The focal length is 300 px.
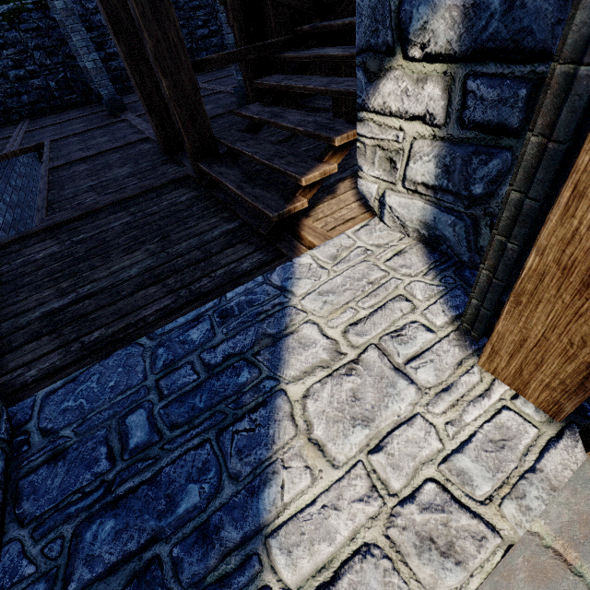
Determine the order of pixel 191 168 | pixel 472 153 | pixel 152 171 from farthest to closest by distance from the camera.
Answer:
pixel 152 171 → pixel 191 168 → pixel 472 153

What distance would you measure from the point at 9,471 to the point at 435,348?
2262 millimetres

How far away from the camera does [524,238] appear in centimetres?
108

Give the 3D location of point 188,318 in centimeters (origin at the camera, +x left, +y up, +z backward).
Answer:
(74, -16, -206)

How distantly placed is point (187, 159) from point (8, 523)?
465cm

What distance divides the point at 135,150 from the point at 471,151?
19.9ft

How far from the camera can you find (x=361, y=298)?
1.94 m

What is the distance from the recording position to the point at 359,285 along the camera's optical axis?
2027 mm

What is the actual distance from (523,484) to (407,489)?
0.43m

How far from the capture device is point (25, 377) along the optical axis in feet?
6.42

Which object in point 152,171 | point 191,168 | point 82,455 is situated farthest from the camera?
point 152,171

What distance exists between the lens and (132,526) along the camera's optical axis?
4.01ft

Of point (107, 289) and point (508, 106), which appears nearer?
point (508, 106)

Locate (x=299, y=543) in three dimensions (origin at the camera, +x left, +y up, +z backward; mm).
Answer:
(-15, -927, -1101)

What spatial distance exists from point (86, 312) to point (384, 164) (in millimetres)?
2575

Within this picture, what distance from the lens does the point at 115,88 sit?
12719 millimetres

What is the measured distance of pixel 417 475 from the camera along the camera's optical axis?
1.20 m

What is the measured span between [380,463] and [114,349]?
175cm

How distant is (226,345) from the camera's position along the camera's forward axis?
6.02 feet

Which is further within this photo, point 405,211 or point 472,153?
point 405,211

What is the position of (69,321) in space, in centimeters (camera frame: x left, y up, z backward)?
(177, -21, -231)

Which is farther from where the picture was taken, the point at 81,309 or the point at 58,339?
the point at 81,309

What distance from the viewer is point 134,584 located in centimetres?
109
